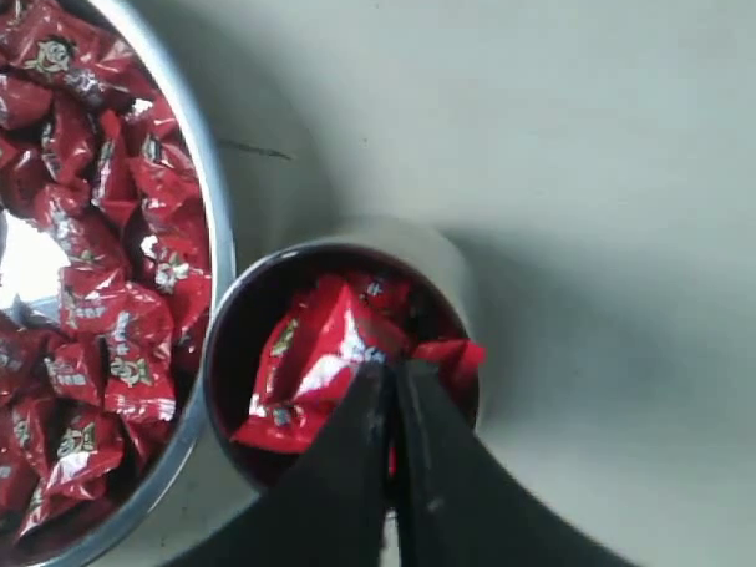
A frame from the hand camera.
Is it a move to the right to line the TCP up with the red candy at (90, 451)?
Nope.
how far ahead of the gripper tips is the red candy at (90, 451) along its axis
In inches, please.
2.9 in in the pointing direction.
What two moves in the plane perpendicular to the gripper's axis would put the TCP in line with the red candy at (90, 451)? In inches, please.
You'd move 4.1 in to the left and 2.8 in down.
